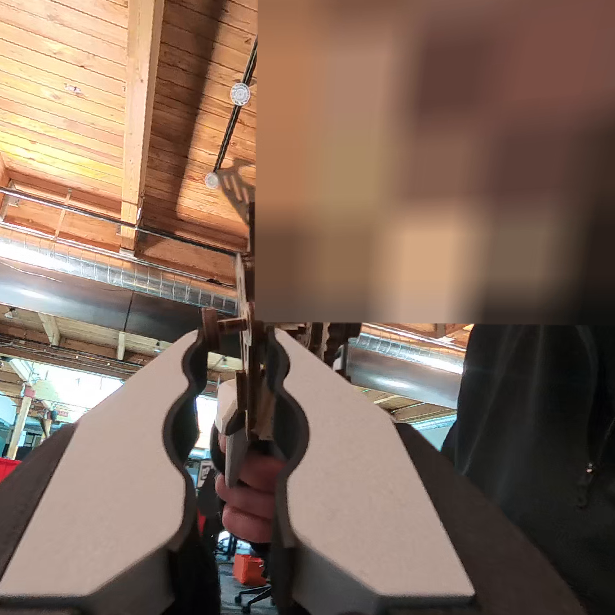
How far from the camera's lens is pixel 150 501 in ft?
0.226

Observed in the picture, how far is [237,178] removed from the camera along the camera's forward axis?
3398mm

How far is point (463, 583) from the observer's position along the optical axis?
0.205 feet

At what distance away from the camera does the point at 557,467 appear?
0.936 feet

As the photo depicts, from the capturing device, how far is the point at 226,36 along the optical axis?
9.549 ft

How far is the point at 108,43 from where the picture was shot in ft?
9.682

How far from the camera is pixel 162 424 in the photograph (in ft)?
0.285

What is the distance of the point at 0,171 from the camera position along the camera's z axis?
12.738 feet

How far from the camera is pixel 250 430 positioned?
174mm
